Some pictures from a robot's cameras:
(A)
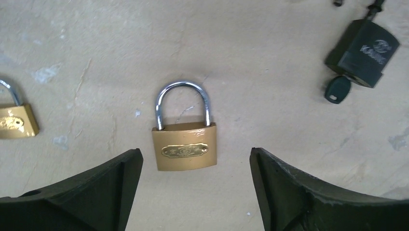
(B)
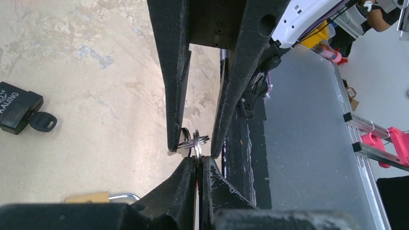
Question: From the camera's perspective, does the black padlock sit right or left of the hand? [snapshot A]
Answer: Right.

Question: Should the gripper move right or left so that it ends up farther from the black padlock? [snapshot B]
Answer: Right.

